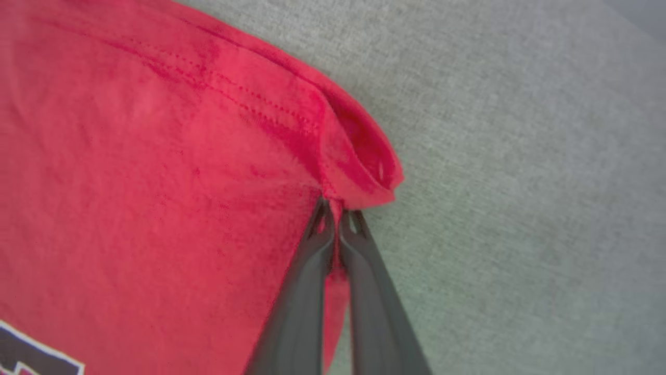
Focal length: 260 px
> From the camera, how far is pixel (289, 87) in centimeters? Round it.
About 9 cm.
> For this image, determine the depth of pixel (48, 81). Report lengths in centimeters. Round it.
About 9 cm.
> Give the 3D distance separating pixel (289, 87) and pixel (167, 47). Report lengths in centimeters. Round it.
About 5 cm.
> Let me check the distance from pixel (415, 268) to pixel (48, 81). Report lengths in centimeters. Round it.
About 16 cm.
